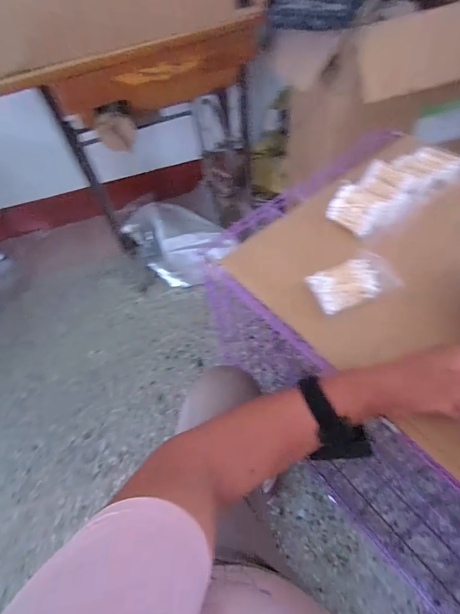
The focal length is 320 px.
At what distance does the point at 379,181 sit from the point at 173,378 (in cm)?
79.5

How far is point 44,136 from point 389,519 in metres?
1.793

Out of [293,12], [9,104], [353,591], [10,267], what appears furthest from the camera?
[10,267]

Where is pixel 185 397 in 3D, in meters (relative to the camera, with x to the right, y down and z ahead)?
(-0.139, 0.280, 0.980)

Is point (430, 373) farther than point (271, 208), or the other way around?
point (271, 208)

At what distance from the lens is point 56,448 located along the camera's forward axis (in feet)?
2.996

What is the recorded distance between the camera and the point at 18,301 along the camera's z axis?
1216 millimetres

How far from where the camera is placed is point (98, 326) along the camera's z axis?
116.2cm

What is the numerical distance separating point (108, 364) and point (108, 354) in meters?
0.039

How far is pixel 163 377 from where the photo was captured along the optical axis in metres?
1.029

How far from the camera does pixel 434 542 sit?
72.4 cm

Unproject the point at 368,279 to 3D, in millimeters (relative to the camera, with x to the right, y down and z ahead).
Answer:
(185, -36, 423)

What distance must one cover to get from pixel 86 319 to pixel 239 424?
101.7 centimetres

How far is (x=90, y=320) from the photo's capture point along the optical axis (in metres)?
1.182

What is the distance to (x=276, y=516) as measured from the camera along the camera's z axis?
77.8cm

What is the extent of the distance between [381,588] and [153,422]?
67.9 cm

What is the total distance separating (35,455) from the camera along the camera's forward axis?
90.4 cm

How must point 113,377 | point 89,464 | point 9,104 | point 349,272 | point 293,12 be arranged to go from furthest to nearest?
point 9,104, point 113,377, point 89,464, point 293,12, point 349,272

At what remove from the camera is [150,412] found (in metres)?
0.965

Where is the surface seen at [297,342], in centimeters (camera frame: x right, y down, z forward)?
(8.9, 4.7, 41.5)

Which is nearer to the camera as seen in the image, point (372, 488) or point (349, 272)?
point (349, 272)

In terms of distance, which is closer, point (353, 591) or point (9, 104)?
point (353, 591)

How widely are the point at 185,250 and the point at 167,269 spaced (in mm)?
116
